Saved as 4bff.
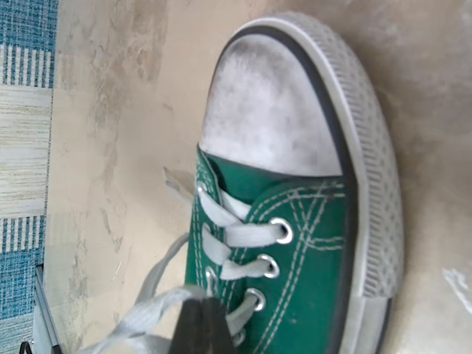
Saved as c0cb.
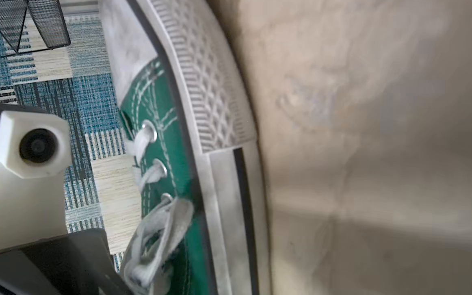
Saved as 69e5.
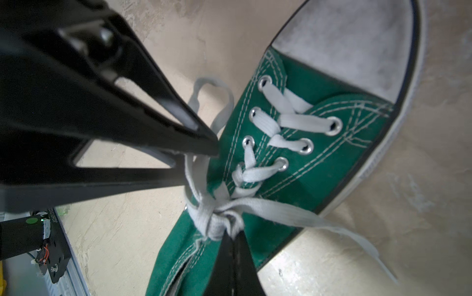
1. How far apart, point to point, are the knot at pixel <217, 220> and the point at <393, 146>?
About 11.3 centimeters
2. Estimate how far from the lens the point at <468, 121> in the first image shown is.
About 11.2 centimeters
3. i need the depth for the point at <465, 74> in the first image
About 11.1 centimeters
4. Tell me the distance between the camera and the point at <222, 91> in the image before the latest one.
About 9.8 centimeters
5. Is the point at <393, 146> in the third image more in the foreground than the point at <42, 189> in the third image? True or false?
False
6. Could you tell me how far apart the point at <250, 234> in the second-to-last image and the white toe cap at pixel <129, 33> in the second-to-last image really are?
About 8.7 centimeters
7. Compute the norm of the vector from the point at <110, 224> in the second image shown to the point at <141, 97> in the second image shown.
About 70.2 centimeters
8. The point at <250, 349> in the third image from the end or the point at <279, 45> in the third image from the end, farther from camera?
The point at <250, 349> in the third image from the end
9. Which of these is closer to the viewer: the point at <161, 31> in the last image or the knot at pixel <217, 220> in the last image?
The knot at pixel <217, 220> in the last image
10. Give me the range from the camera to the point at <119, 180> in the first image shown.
About 33.7 centimeters
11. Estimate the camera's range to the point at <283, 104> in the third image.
About 9.4 centimeters
